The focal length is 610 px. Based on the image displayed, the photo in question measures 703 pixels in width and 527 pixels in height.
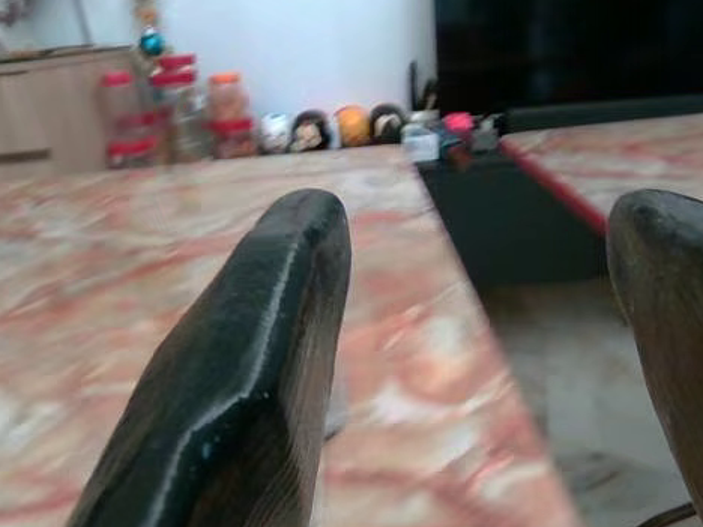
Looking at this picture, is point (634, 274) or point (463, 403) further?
point (463, 403)

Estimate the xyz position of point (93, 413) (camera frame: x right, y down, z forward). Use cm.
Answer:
(-14.4, 8.4, 35.5)

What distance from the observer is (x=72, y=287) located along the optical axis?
0.540m

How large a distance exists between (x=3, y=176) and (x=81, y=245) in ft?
2.581

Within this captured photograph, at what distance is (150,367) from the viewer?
64 mm

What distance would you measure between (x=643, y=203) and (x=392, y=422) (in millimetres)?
246

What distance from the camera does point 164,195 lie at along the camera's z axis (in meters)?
0.816

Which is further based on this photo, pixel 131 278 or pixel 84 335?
pixel 131 278

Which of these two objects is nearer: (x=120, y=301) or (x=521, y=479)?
(x=521, y=479)

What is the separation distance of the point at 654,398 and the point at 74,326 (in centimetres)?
45.4

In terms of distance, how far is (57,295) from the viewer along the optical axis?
1.725ft

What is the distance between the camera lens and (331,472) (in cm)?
28.6

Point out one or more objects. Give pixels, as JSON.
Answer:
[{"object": "dark screen", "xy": [621, 0]}]

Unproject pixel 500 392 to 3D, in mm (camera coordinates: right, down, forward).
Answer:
(81, 69, 327)

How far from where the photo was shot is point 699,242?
7.0cm

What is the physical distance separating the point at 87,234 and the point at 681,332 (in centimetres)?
68.7

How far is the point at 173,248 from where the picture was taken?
1.997 feet

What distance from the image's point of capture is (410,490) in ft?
0.885
